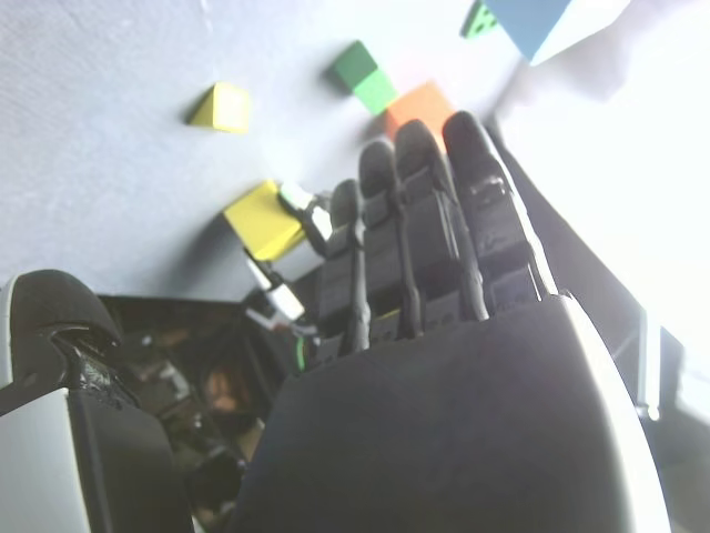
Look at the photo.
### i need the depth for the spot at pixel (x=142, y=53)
20.1 cm

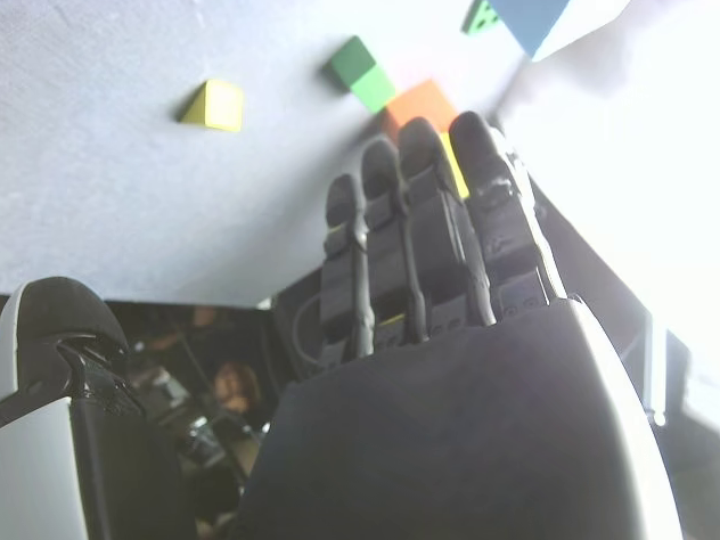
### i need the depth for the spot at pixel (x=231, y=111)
28.8 cm

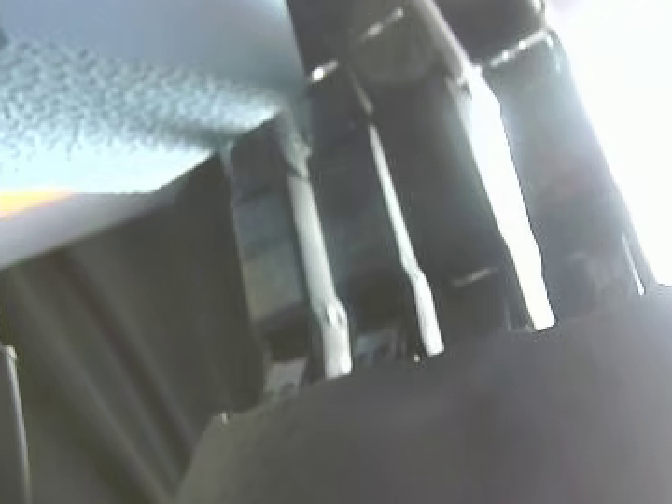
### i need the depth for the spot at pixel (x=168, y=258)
95.5 cm

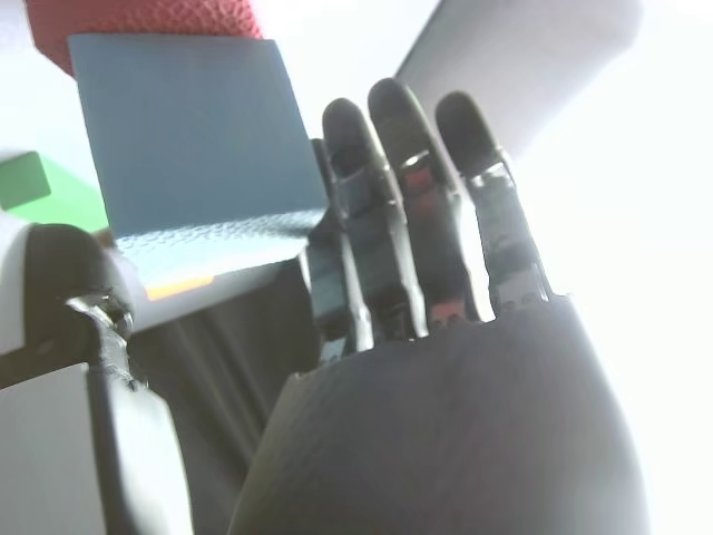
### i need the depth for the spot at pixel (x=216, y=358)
88.0 cm

